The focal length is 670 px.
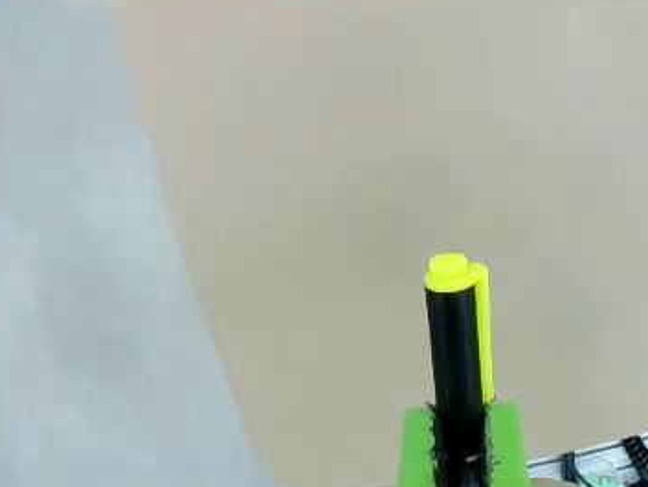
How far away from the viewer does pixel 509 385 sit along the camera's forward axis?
47.6cm

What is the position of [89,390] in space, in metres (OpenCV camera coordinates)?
(-0.622, 0.377, 1.645)

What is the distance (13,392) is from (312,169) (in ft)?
5.199

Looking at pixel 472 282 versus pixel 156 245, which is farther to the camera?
pixel 156 245

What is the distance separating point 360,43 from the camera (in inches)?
17.30

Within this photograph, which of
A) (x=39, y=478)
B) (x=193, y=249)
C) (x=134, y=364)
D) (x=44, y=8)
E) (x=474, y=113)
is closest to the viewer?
(x=474, y=113)

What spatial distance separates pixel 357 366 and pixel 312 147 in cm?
16.6

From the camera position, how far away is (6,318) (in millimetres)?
1648

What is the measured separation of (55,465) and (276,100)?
165.5 centimetres

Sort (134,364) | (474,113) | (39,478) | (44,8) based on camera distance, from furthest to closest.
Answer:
(39,478) → (134,364) → (44,8) → (474,113)

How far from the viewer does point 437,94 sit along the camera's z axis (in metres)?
0.437

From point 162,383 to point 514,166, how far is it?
1332 mm

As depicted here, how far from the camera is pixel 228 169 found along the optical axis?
18.90 inches

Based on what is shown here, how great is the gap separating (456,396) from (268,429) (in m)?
0.418

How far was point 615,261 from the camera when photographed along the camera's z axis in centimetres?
43.8

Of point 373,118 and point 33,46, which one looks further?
point 33,46

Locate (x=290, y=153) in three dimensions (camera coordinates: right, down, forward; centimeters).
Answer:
(-2.4, -6.3, 46.7)

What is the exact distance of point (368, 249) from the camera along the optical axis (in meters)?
0.472

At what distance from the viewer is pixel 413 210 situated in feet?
1.505

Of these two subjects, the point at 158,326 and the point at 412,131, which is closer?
the point at 412,131

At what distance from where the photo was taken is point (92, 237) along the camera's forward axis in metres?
1.533

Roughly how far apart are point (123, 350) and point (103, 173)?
0.433 meters

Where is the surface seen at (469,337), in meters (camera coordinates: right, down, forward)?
(0.028, 0.018, 0.128)
